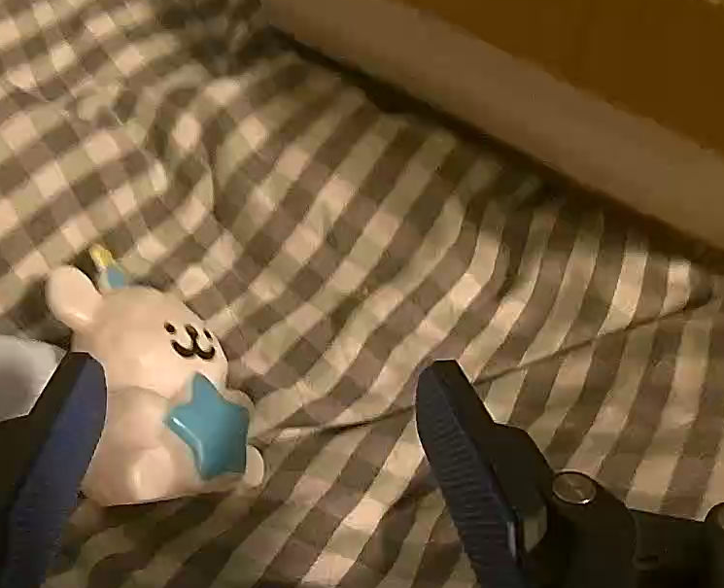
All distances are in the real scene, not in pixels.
Kindly provide the distance between the spot at <699, 344> and the spot at <93, 509>. A rough figure will do. Write numbers in words.

Eighteen centimetres.

What's the distance to the spot at <575, 306> from the camera position? A rough figure will do. Write numbers in words.

Nineteen centimetres.

What's the spatial distance between the spot at <692, 398> and the spot at <155, 199>? A rough figure will do. Write numbers in words.

Eighteen centimetres.

which one is more distant the spot at <148, 324> or the spot at <155, 199>

The spot at <155, 199>.

how about the spot at <612, 64>, is it farther than 9 centimetres from the camera
(Y/N)

Y.

How far off is the spot at <612, 64> from the spot at <148, 324>? A rough figure will do. Write numbers in words.

Fourteen centimetres.

Estimate the camera's range to the spot at <692, 398>. A rough figure will do. Write numbers in words.

Fifteen centimetres.

